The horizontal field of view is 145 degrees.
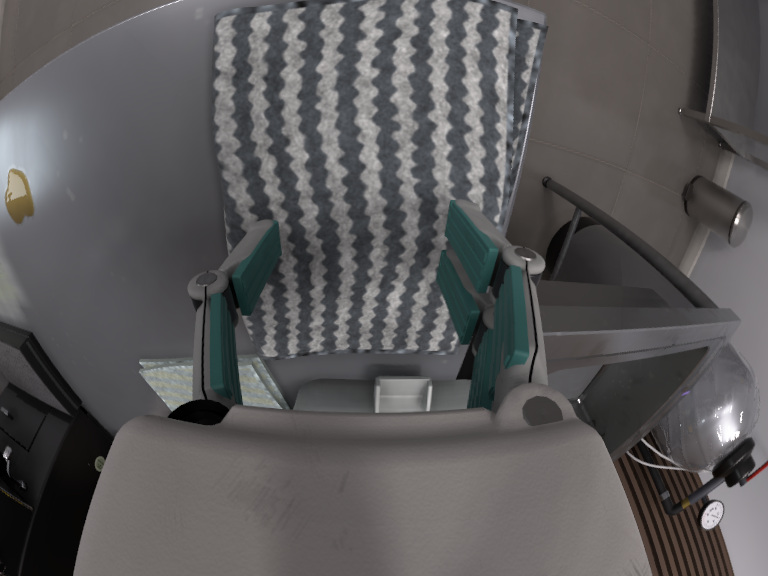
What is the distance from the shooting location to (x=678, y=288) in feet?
1.410

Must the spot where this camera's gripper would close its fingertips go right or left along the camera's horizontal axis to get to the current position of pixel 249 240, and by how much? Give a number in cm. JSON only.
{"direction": "left", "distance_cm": 4.4}

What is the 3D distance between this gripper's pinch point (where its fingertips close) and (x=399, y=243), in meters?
0.041

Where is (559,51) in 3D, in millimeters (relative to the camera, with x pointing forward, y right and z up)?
(693, 607, 818)

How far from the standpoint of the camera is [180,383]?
0.238m

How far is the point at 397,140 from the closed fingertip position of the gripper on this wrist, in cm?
5.7

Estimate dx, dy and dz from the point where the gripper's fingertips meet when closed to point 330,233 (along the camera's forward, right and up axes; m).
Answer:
(0.030, -0.019, 0.014)

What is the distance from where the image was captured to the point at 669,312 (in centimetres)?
27.6

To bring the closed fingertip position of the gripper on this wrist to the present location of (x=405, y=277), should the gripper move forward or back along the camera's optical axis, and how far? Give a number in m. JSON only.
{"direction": "forward", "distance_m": 0.048}

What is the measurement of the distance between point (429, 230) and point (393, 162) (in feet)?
0.138

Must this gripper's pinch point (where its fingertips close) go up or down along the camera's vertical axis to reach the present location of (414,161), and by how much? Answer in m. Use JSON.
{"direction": "up", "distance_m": 0.046}

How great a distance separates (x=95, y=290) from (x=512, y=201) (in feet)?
1.113

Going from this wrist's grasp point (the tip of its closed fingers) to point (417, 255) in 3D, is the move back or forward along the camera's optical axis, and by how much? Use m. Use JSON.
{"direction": "forward", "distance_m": 0.040}

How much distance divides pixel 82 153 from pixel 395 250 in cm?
23.2

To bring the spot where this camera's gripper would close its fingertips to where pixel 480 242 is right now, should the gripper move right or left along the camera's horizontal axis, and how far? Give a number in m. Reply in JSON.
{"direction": "right", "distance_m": 0.043}

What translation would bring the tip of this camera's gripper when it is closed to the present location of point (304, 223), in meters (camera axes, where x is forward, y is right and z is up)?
(0.025, -0.032, 0.019)

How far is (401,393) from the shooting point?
0.234 metres

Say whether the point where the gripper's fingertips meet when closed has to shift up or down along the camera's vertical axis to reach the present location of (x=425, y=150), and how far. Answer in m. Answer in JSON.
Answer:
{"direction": "up", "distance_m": 0.051}

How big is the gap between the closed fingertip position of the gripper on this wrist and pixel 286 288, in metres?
0.071

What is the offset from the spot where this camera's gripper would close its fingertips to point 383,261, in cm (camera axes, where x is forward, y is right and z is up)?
(4.1, 1.0, 0.0)
